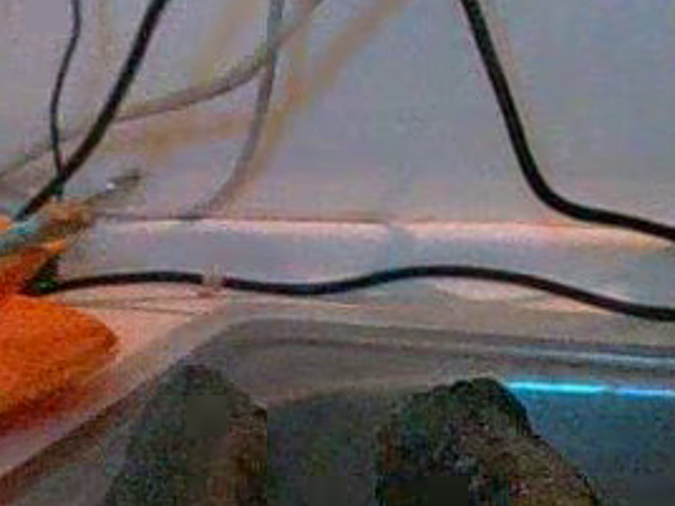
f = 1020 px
**Question:** Compute the depth of the spot at (497, 426) in camera coordinates. Answer in a sentence.
**Answer:** Along the camera's viewing axis, the spot at (497, 426) is 87 millimeters out.

**Question:** Tell me the distance from the viewpoint to the spot at (16, 76). Answer in a sentence.
**Answer:** The spot at (16, 76) lies at roughly 547 millimeters from the camera.

**Question:** What's the camera-distance offset of the spot at (323, 26) beyond the spot at (66, 444)? Answer in a sentence.
**Answer:** Compared with the spot at (66, 444), the spot at (323, 26) is farther from the lens by 140 millimeters.

